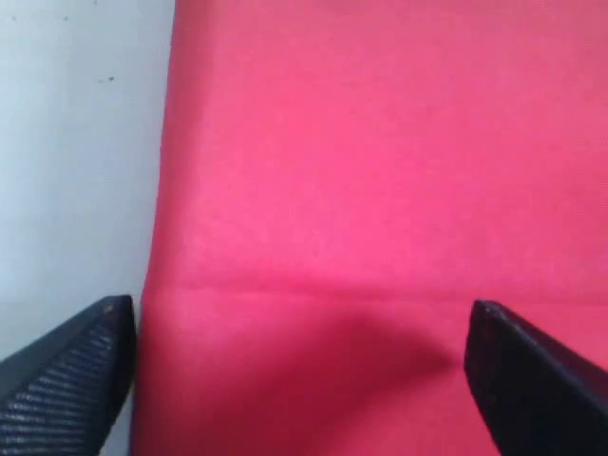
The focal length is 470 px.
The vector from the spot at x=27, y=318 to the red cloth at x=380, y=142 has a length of 4.4 inches.
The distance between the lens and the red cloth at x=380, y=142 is 5.6 inches.
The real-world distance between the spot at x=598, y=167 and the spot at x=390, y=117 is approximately 2.9 inches.
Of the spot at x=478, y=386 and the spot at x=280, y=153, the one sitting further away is the spot at x=280, y=153.
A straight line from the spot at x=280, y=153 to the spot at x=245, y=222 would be 0.9 inches long.
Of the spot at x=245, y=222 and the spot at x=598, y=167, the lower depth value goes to the spot at x=245, y=222.
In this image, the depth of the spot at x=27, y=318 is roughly 5.1 inches.
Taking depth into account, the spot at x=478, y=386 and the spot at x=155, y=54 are 5.4 inches apart.
